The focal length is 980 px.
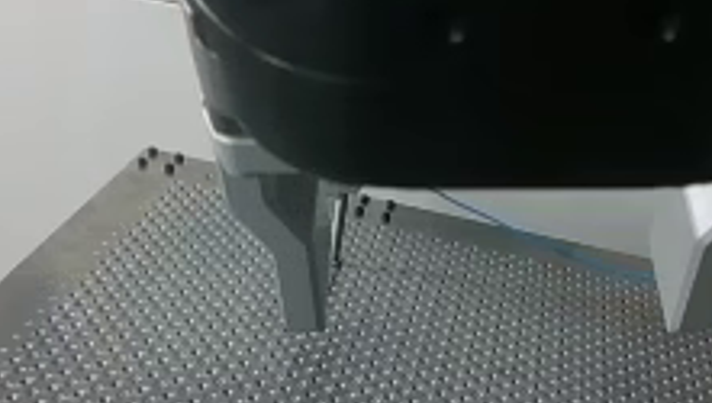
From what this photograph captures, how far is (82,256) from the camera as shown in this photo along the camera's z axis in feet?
2.938

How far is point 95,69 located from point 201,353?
0.936m

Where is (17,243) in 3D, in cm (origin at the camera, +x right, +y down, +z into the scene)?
(-60.5, 7.7, 180.5)

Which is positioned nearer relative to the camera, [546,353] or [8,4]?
[546,353]

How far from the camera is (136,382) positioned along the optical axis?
2.448ft

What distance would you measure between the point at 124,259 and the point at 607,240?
34.40 inches

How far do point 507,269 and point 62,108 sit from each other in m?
0.952

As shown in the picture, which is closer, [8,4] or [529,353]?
[529,353]

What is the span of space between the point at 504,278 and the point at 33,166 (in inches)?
40.82

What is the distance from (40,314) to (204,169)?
0.324 meters

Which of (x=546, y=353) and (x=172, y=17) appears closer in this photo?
(x=546, y=353)

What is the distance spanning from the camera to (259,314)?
0.852 metres

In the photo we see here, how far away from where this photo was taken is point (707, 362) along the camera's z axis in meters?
0.878

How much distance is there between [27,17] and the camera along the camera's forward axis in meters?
1.607

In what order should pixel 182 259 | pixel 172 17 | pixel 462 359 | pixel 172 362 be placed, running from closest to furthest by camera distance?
pixel 172 362
pixel 462 359
pixel 182 259
pixel 172 17

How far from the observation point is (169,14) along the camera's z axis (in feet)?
5.075

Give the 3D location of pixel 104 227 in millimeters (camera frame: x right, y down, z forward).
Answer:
(-238, 25, 948)

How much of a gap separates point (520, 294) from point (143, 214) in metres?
0.378

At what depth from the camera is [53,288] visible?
843 mm

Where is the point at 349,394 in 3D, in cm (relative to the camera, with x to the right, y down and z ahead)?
(-0.5, 15.3, 76.7)

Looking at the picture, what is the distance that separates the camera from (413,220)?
3.457 feet

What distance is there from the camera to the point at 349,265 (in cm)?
94.6

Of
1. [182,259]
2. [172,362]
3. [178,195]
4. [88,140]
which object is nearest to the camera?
[172,362]
